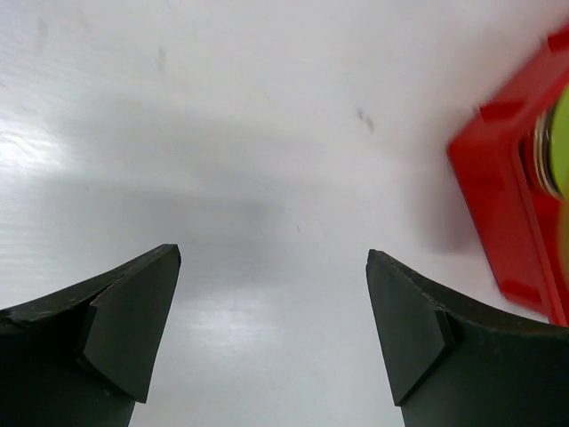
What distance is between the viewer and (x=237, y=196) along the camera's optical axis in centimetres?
26.4

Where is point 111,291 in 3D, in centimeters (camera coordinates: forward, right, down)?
(9.4, -4.7, 2.0)

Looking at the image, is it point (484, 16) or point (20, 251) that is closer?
point (20, 251)

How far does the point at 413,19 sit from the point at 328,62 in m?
0.11

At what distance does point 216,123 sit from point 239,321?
15.6 cm

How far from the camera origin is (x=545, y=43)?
0.42 metres

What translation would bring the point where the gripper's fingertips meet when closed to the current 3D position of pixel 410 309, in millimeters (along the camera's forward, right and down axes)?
(-51, 41, 9)

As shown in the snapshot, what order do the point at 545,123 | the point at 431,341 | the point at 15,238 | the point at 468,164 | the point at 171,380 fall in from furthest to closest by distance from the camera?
1. the point at 545,123
2. the point at 468,164
3. the point at 171,380
4. the point at 15,238
5. the point at 431,341

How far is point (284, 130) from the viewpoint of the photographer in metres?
0.27

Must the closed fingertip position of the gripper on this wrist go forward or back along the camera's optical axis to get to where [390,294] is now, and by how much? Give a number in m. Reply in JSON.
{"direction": "back", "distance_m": 0.034}

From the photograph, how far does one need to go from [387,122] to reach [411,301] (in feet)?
0.84

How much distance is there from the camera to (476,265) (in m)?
0.43

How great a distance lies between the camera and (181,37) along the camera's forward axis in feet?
0.74

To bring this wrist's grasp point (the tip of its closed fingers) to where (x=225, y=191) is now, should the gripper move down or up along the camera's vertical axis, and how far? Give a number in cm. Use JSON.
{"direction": "up", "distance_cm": 3.5}

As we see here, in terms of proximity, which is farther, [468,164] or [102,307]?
[468,164]

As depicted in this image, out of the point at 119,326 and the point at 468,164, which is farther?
the point at 468,164

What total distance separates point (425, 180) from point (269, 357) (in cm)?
23.1

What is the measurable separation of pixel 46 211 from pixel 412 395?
0.711 ft

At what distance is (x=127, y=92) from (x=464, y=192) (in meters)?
0.34

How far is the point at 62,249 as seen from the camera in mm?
215

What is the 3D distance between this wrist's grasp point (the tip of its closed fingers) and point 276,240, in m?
0.14

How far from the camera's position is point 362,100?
0.30 metres

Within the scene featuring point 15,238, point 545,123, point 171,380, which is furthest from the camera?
point 545,123

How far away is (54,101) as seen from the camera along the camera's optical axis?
20.0cm

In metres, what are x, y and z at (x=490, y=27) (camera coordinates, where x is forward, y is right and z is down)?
(0.368, 0.219, -0.202)

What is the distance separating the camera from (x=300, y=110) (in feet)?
0.91

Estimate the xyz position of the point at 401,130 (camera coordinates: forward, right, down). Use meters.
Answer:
(0.332, 0.111, -0.082)
